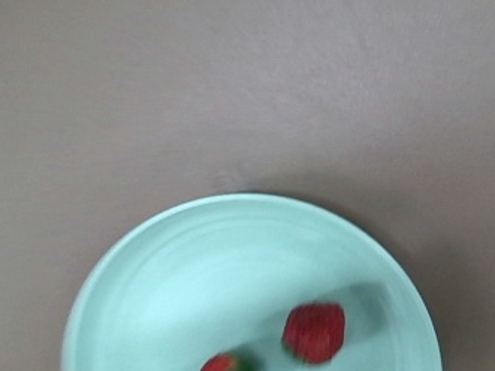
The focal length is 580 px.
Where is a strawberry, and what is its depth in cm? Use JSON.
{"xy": [311, 338], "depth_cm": 29.3}
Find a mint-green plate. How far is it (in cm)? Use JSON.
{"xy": [205, 281], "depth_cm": 31.5}
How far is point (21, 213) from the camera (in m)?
0.323
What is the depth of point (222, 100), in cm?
30.6
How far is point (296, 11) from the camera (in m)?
0.296
